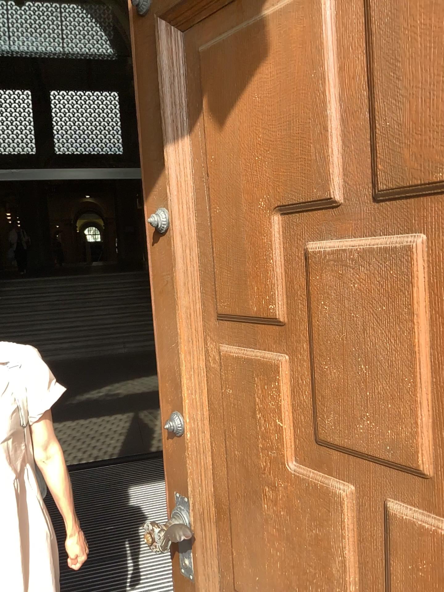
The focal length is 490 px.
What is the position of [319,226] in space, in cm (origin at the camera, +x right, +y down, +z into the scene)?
(18, -11, 88)

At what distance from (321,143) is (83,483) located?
3425mm

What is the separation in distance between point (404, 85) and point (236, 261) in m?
0.46

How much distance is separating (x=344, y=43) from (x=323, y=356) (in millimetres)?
525

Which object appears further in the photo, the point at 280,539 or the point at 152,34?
the point at 152,34

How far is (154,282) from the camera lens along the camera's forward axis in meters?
1.28

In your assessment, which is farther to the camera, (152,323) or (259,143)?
(152,323)

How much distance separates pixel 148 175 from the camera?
1.26 m

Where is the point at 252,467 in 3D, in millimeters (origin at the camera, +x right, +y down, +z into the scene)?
(67, 383, 1066)

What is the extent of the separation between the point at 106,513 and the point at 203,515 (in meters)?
2.23

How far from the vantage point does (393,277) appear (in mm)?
768

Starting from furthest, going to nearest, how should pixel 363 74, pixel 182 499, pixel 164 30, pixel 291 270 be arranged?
pixel 182 499
pixel 164 30
pixel 291 270
pixel 363 74

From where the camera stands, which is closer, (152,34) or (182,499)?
(152,34)

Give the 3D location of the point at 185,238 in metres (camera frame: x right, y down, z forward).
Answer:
(-0.08, -0.12, 1.16)

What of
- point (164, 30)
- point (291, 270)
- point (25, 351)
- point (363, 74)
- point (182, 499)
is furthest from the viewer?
point (25, 351)

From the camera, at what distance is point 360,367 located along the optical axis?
830 mm

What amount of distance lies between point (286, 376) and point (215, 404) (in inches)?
9.8

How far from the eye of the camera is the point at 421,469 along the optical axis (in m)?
0.77

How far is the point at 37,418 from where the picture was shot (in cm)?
141

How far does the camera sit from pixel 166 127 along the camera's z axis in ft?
3.79

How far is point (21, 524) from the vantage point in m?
1.32

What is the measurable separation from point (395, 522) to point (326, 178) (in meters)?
0.58

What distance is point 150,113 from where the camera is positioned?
1.21 m
